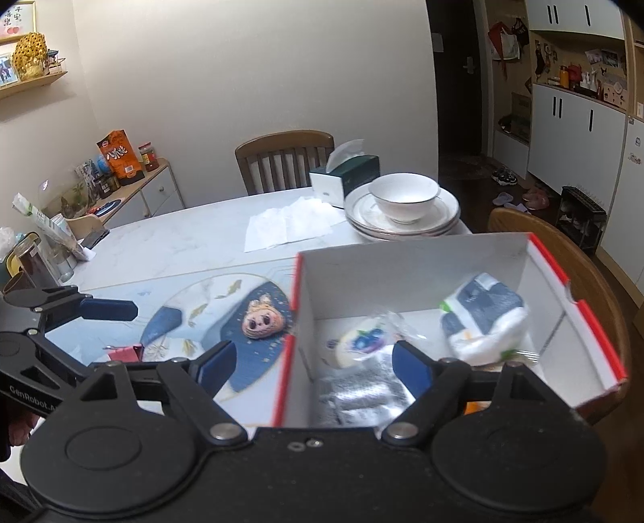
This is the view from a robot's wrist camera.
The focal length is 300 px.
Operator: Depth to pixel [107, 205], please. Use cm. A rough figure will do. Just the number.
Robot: 94
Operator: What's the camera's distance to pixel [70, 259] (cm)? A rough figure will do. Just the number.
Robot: 64
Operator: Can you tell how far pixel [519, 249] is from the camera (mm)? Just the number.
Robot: 299
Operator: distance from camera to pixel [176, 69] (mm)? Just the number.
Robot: 1002
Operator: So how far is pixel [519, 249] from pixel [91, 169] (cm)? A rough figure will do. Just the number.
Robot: 158
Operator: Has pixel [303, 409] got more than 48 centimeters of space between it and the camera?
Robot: nope
